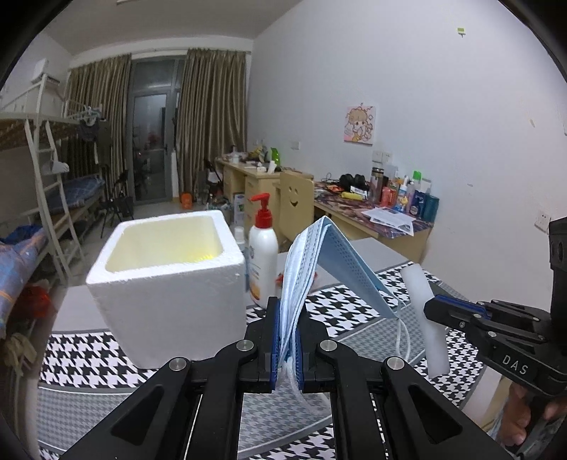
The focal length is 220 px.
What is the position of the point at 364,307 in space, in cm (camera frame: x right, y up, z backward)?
(15.8, -12.1, -40.2)

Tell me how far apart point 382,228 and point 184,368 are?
2.892 feet

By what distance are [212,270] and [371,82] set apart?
5.631 ft

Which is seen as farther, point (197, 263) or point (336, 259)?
point (197, 263)

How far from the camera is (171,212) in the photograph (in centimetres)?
290.3

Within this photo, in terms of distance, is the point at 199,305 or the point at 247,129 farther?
the point at 247,129

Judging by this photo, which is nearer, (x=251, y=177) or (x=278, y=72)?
(x=251, y=177)

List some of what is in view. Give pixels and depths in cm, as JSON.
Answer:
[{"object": "open white foam box", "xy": [166, 268], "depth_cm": 19.0}]

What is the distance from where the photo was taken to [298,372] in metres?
0.071

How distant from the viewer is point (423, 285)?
164mm

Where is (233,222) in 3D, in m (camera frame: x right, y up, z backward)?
(-0.632, 0.294, -2.636)

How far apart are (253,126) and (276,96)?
86.5 cm

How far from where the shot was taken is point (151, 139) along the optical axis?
2815 mm

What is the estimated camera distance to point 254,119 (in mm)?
3001

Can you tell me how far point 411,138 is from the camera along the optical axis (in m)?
1.063

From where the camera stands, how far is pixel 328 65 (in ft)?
4.788

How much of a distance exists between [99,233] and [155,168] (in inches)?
59.40

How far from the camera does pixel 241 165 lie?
2403 mm
